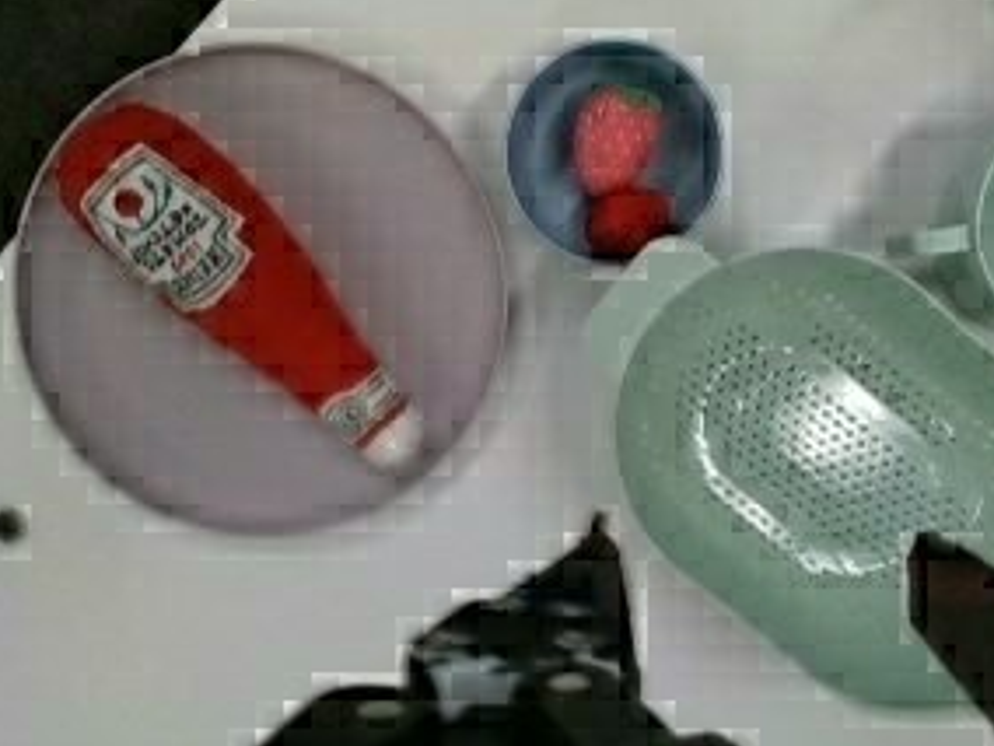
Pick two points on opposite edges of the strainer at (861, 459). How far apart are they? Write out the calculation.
Actual span ~ 16.7 cm
Edges: (736, 608), (969, 333)
Span in the image = sqrt((969 - 736)**2 + (608 - 333)**2) = 360 px
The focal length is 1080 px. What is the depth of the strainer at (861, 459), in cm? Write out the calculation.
Distance = focal length * actual span / span in the image = 1080 * 16.7 / 360 = 50.1 cm
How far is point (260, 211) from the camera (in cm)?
53.3
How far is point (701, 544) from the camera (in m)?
0.518
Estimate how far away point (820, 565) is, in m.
0.528
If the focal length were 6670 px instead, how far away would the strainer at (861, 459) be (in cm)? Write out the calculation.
Distance = focal length * actual span / span in the image = 6670 * 16.7 / 360 = 309.4 cm
